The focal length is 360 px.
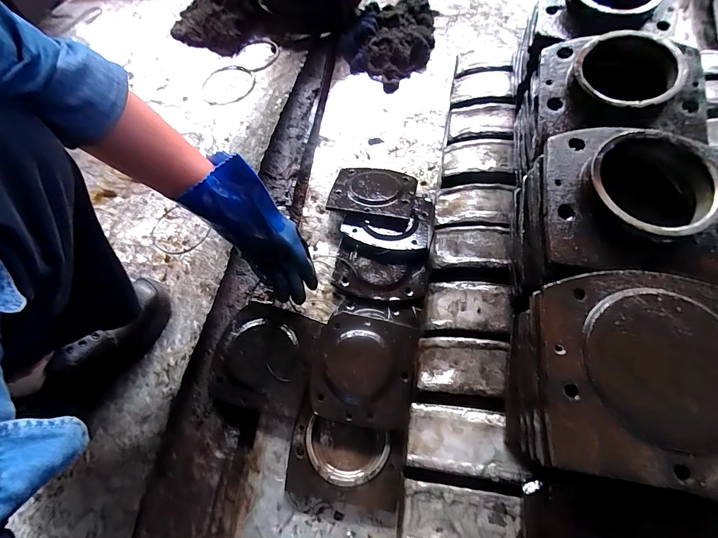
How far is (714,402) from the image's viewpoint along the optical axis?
0.808 ft

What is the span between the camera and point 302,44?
3.266 feet

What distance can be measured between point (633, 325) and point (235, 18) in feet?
3.959

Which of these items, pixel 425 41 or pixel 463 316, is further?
pixel 425 41

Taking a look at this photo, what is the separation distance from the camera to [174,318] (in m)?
0.590

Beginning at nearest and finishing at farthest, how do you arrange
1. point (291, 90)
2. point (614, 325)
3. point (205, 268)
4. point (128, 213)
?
1. point (614, 325)
2. point (205, 268)
3. point (128, 213)
4. point (291, 90)

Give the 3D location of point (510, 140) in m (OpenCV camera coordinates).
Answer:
(0.224, -0.190, 0.537)

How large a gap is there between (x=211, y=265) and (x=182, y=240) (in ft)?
0.340

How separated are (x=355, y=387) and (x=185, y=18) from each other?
119.5 cm

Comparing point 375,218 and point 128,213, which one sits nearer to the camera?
point 375,218

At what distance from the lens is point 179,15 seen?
111.5cm

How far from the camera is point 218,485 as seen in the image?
48.2cm

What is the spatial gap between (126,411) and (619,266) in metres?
0.638

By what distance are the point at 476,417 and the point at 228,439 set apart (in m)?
0.349

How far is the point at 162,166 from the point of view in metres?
0.410

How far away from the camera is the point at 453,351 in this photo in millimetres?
405

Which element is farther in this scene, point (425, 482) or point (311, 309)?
point (311, 309)

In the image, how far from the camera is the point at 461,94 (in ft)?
2.048

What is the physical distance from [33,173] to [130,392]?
37.8 cm

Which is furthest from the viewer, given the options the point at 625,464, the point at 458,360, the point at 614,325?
the point at 458,360

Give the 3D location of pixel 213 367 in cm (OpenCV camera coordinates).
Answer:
(-21.6, 14.6, 53.9)

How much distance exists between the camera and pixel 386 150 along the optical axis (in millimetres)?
799

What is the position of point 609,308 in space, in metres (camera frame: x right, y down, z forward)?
(0.191, 0.030, 0.276)
